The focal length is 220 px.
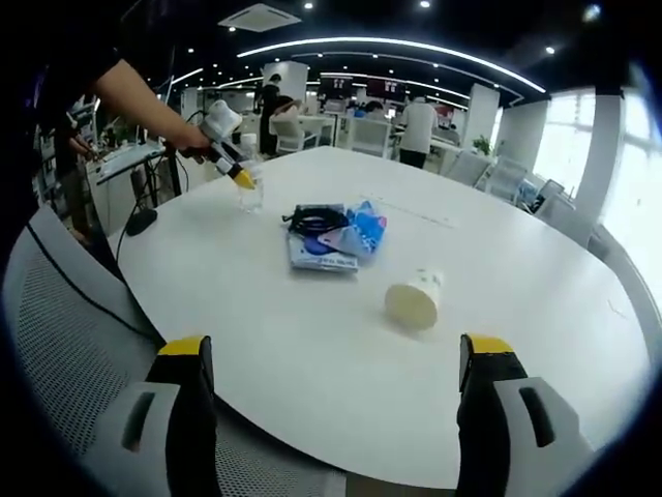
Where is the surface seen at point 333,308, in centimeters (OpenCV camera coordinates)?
(-0.1, 8.6, 29.0)

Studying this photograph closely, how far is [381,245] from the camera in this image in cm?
42.5

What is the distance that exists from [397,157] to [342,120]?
157.1 cm

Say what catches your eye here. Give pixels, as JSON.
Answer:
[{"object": "table", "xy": [538, 311]}]

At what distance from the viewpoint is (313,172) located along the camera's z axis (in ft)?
2.480

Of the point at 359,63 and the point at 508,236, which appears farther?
the point at 359,63

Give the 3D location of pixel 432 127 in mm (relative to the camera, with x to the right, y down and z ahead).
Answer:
(1258, -1493, 2310)

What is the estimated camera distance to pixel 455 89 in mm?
4167

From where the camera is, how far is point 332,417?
0.552 ft

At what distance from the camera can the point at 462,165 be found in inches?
52.58

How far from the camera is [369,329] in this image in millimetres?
266

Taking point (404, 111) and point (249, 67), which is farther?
point (249, 67)

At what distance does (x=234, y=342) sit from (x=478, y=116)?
20.043 ft

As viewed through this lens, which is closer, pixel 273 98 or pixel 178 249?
pixel 178 249

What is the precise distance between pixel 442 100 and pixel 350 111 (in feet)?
11.360

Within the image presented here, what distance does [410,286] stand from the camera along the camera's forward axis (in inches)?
9.95

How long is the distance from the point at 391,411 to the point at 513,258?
521mm

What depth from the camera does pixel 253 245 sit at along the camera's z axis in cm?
38.1
